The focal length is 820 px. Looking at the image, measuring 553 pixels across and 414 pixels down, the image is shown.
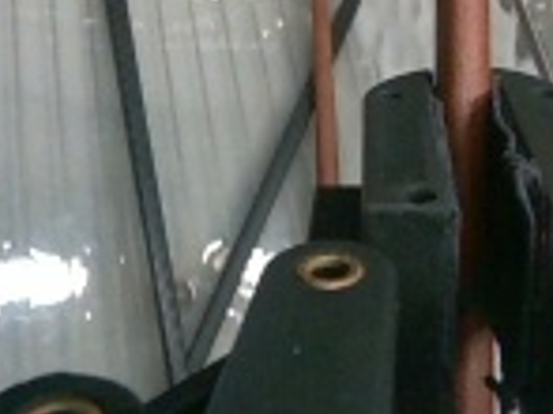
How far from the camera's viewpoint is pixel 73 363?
20.4 cm

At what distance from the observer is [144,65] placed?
24.3 cm

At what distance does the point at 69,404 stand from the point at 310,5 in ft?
0.741

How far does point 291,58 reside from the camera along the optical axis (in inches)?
10.21

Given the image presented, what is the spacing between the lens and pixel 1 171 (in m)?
0.217

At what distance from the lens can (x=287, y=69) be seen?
10.12 inches

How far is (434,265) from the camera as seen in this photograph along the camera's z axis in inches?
3.10

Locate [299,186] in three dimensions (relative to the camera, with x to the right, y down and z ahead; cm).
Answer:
(0.7, -0.6, 24.2)

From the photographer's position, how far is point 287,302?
0.226 ft

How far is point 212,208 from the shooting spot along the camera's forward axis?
231mm

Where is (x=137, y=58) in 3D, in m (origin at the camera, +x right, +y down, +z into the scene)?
(-0.039, -0.043, 0.236)

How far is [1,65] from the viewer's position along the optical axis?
22.9 centimetres

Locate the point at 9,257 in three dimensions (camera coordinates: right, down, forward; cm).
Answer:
(-6.3, 1.1, 20.9)
